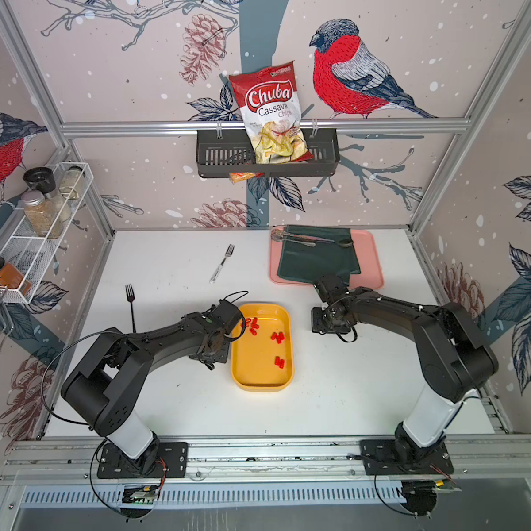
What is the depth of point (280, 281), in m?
1.071
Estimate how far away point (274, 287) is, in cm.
106.9
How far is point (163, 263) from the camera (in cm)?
112.0
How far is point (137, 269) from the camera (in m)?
1.122
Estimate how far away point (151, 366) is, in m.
0.476
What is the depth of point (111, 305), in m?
1.024
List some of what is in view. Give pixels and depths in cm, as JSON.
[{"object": "dark green cloth napkin", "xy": [299, 261], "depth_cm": 112.8}, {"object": "silver fork", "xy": [232, 248], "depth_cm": 116.2}, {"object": "white wire spice rack", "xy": [39, 229], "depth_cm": 75.0}, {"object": "yellow plastic storage box", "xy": [263, 359], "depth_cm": 89.7}]
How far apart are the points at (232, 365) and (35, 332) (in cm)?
53.9
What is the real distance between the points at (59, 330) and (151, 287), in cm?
29.2
